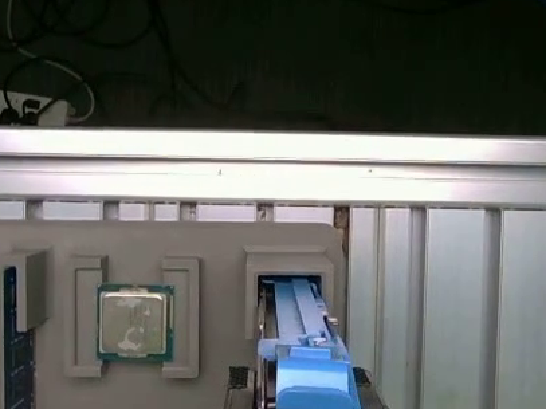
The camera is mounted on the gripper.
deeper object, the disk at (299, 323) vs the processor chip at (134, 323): The processor chip
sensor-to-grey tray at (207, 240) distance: 27cm
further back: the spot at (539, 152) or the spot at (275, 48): The spot at (275, 48)
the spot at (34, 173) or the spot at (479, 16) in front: The spot at (34, 173)
